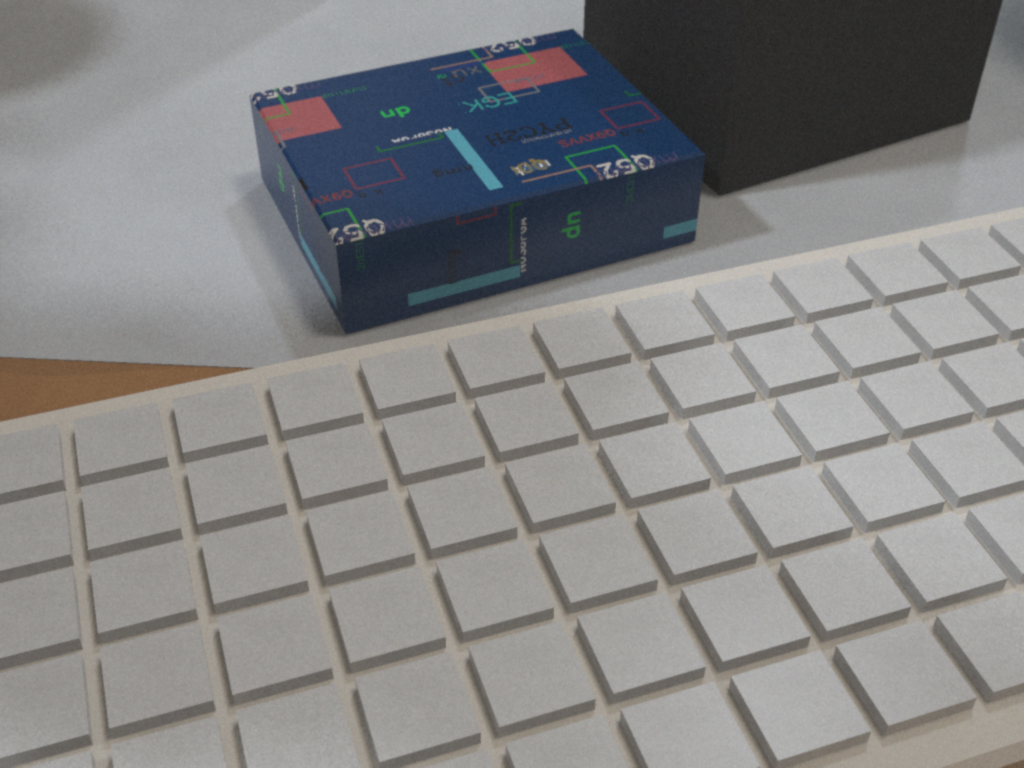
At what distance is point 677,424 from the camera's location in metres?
0.250

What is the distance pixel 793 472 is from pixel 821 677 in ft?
0.150

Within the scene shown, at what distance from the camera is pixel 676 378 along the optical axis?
25.5 cm

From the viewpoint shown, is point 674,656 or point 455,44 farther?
point 455,44

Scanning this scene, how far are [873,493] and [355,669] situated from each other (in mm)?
99

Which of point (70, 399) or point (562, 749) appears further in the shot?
point (70, 399)

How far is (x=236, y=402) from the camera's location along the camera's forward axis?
0.819 ft

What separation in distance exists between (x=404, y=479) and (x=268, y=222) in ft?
0.382

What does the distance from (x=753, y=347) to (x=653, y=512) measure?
0.172 feet

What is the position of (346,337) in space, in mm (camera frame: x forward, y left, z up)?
(291, 38, 11)

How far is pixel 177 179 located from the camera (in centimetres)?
34.1

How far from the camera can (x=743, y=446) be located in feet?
0.790

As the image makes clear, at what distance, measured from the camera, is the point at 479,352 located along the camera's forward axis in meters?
0.261

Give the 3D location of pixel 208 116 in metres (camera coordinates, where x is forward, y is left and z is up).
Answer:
(0.366, 0.088, 0.078)

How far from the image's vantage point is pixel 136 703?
0.648 ft

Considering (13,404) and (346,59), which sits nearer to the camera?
(13,404)

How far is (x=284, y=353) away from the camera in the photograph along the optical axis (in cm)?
28.7
